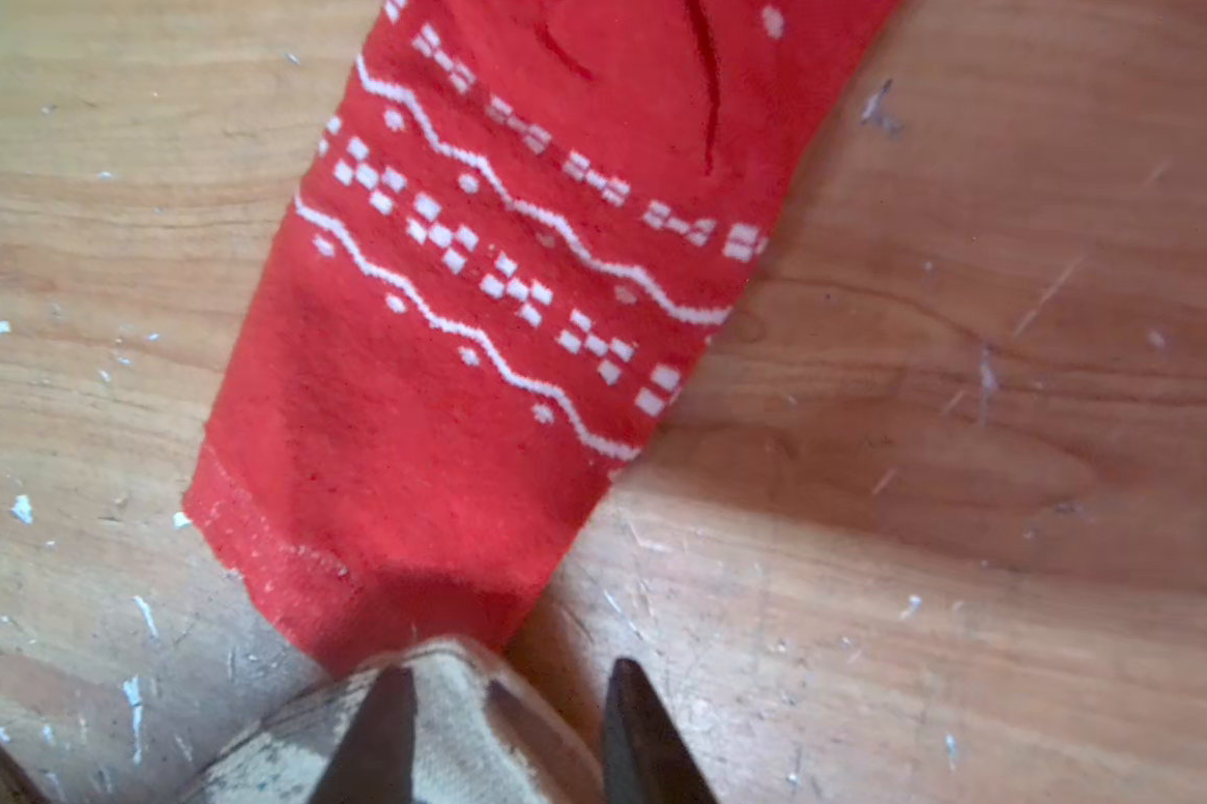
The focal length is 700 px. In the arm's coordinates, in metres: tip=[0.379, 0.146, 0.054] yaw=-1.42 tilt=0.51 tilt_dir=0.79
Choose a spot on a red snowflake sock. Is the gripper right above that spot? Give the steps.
Red snowflake sock: at (538, 237)
Going straight down, the gripper lands at: (584, 577)
Error right in the picture ~ -0.007 m
Error up in the picture ~ 0.060 m
Picture right, in the arm's axes = (cos(yaw), sin(yaw)) = (cos(-1.42), sin(-1.42)) = (0.150, -0.989)
Picture up, in the arm's axes = (-sin(yaw), cos(yaw)) = (0.989, 0.150)
Move = error right * picture right + error up * picture up = -0.007 * (0.150, -0.989) + 0.060 * (0.989, 0.150) = (0.058, 0.016) m
Goal = tip + move = (0.379, 0.146) + (0.058, 0.016) = (0.437, 0.162) m
Length of the move = sqrt(0.058**2 + 0.016**2) = 0.060 m
Lined up (within 0.02 m)? 0.060 >= 0.02, so no
